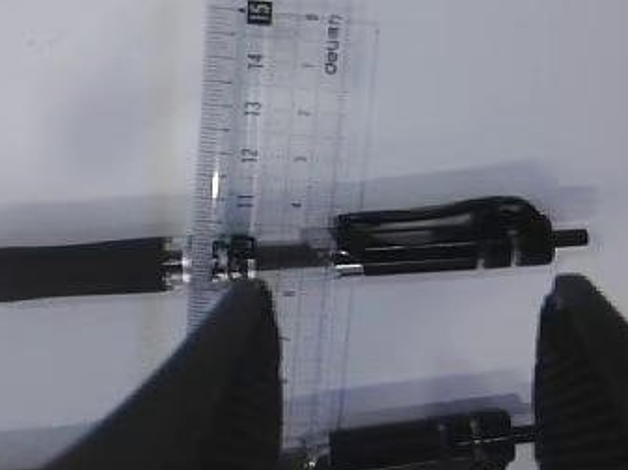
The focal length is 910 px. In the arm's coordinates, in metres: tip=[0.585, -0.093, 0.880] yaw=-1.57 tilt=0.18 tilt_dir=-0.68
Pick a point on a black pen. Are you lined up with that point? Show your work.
Black pen: at (410, 452)
Where the gripper would land: (352, 115)
Offset right in the image ≈ 0.011 m
Offset up in the image ≈ -0.076 m
Image right, in the arm's axes = (cos(yaw), sin(yaw)) = (cos(-1.57), sin(-1.57)) = (0.001, -1.000)
Image up, in the arm's axes = (-sin(yaw), cos(yaw)) = (1.000, 0.001)
Move = offset right * image right + offset up * image up = 0.011 * (0.001, -1.000) + (-0.076) * (1.000, 0.001) = (-0.076, -0.011) m
Target = tip + move = (0.585, -0.093) + (-0.076, -0.011) = (0.509, -0.104) m
Distance to move = sqrt((-0.076)^2 + (-0.011)^2) = 0.077 m
Lined up (within 0.02 m)? 0.077 >= 0.02, so no
